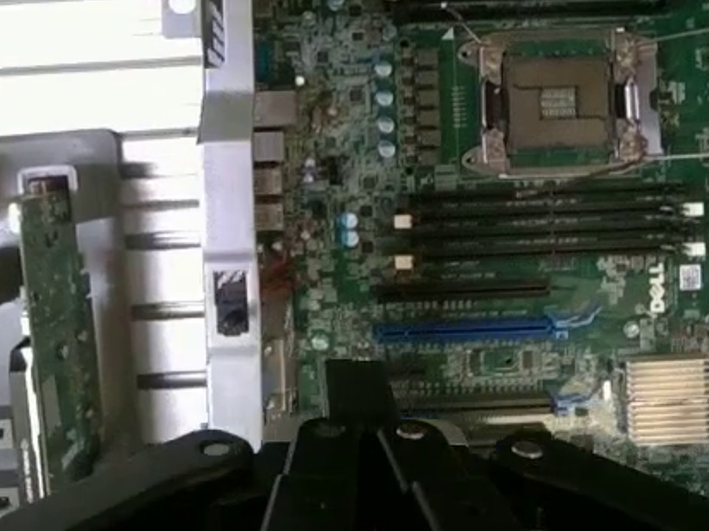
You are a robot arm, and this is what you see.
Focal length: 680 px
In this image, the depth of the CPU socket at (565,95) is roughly 0.35 m.
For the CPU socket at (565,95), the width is 0.09 m.
